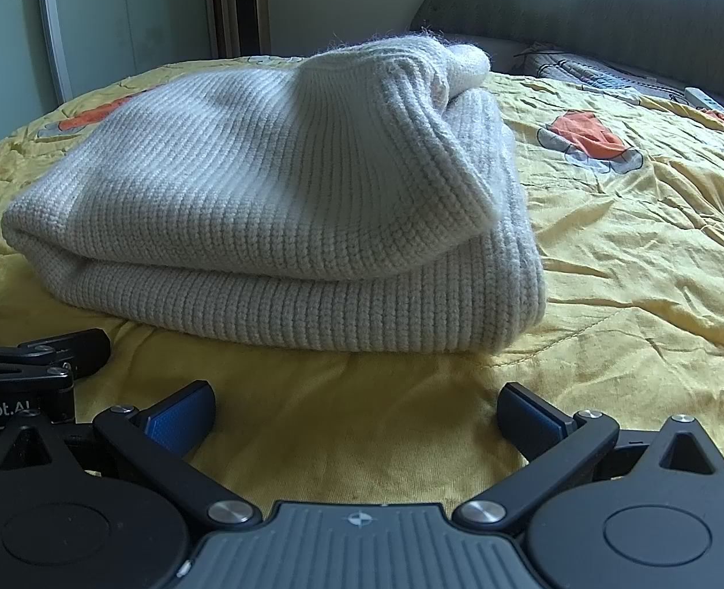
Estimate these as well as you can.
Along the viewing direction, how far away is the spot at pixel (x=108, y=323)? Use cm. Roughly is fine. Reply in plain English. Along the camera's viewing axis, the spot at pixel (x=108, y=323) is 15 cm out.
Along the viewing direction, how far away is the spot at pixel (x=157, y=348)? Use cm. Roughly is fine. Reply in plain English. Along the camera's viewing axis, the spot at pixel (x=157, y=348) is 14 cm out.
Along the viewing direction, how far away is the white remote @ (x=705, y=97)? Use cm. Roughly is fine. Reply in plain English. Along the camera's viewing axis, the white remote @ (x=705, y=97) is 84 cm out.
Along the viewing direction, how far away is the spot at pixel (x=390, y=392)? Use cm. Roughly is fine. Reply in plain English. Along the camera's viewing axis, the spot at pixel (x=390, y=392) is 13 cm out.
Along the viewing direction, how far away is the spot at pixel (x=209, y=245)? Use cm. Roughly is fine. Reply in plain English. Along the camera's viewing axis, the spot at pixel (x=209, y=245) is 13 cm out.
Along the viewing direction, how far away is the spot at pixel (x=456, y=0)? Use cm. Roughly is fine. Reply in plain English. Along the camera's viewing axis, the spot at pixel (x=456, y=0) is 121 cm out.
